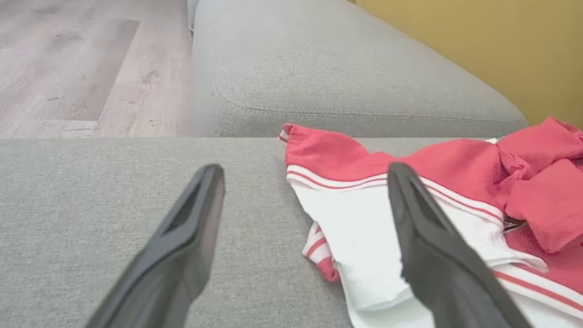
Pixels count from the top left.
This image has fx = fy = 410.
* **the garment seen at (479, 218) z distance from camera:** 276 mm
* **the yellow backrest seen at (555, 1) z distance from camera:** 708 mm
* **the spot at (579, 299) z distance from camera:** 215 mm
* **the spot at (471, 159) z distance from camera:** 332 mm
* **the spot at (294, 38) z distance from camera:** 782 mm
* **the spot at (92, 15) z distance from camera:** 2096 mm
